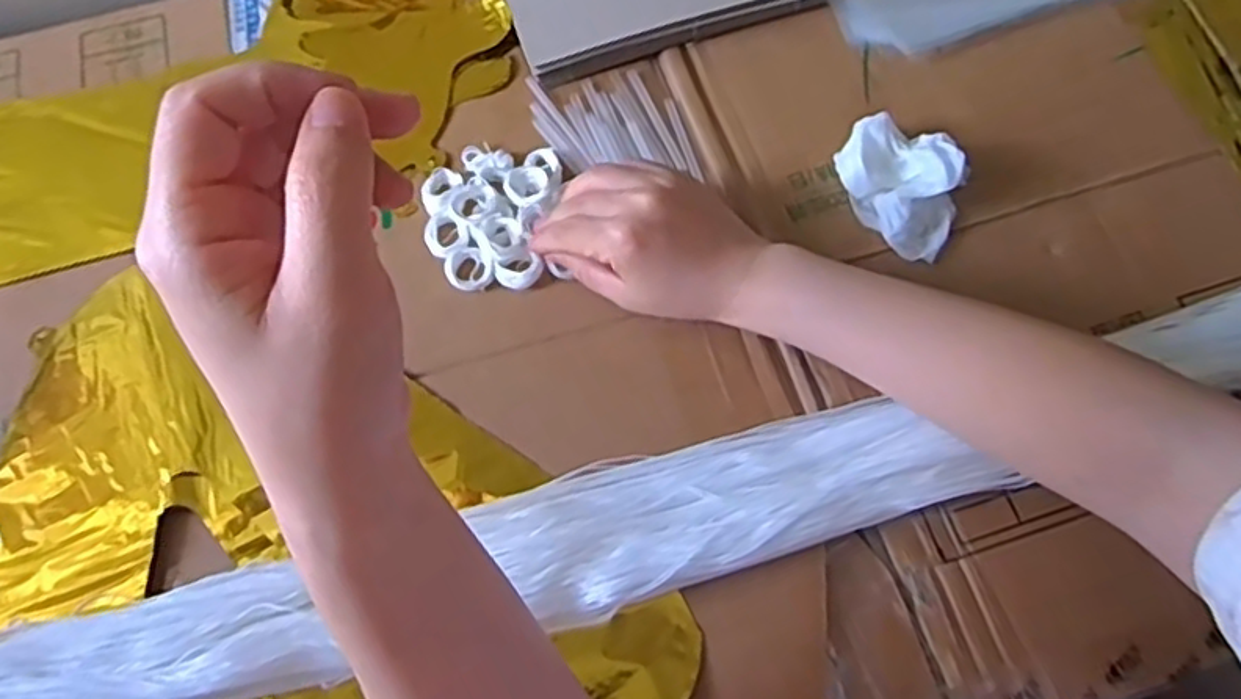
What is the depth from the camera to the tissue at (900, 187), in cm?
49.4
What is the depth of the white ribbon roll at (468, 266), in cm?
48.8
